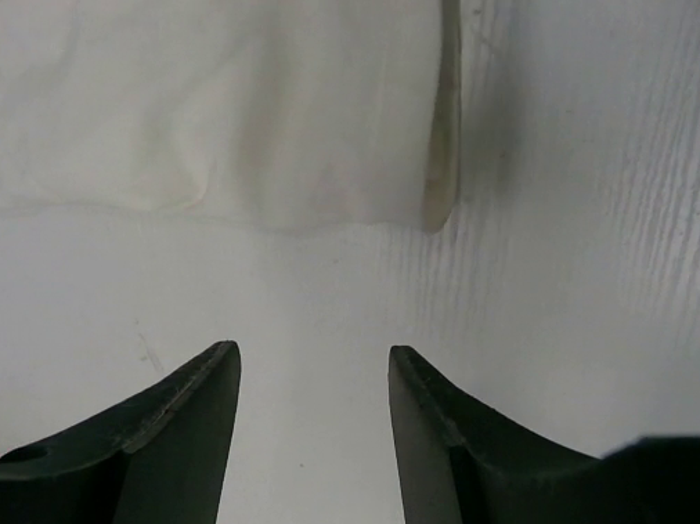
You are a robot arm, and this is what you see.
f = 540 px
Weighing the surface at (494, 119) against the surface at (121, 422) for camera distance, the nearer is the surface at (121, 422).
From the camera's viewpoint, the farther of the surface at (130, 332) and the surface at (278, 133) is the surface at (130, 332).
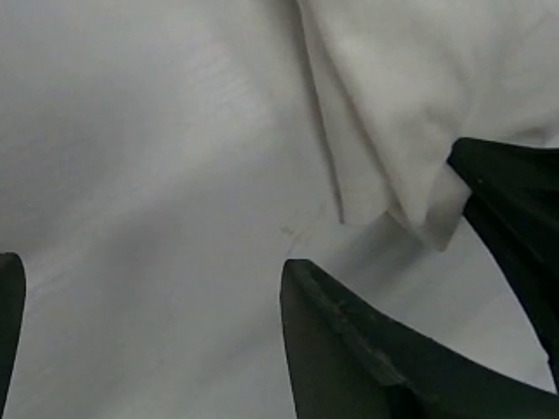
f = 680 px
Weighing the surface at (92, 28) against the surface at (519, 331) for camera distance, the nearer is the surface at (92, 28).
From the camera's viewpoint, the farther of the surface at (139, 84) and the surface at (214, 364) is the surface at (214, 364).
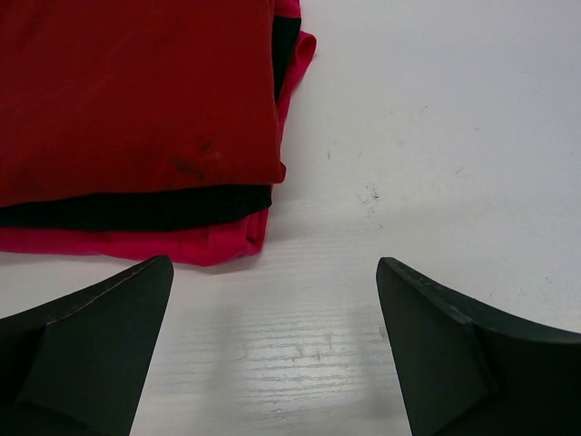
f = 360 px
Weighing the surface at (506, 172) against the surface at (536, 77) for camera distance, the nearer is the surface at (506, 172).
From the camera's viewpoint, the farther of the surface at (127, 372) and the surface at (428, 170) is the surface at (428, 170).
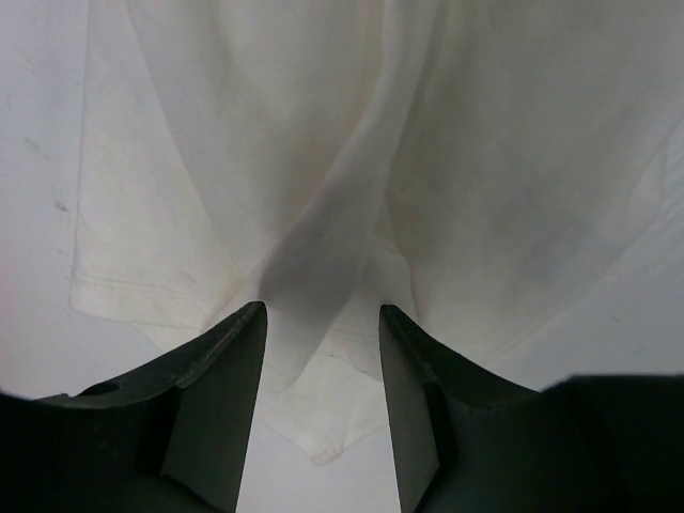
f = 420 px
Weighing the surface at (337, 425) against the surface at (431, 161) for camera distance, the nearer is the surface at (431, 161).
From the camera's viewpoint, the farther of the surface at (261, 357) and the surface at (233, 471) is the surface at (261, 357).
